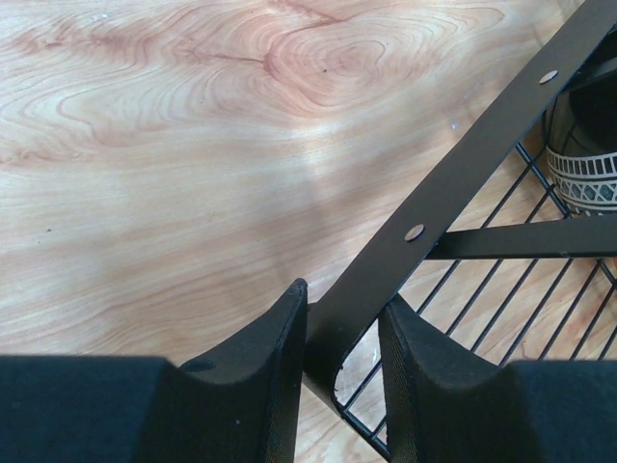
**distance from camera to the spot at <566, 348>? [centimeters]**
23.5

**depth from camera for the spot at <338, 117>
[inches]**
7.6

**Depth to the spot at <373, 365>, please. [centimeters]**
19.3

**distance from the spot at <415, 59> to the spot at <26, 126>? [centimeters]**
17.1

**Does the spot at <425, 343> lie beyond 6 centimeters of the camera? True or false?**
True

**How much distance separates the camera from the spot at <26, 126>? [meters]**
0.154

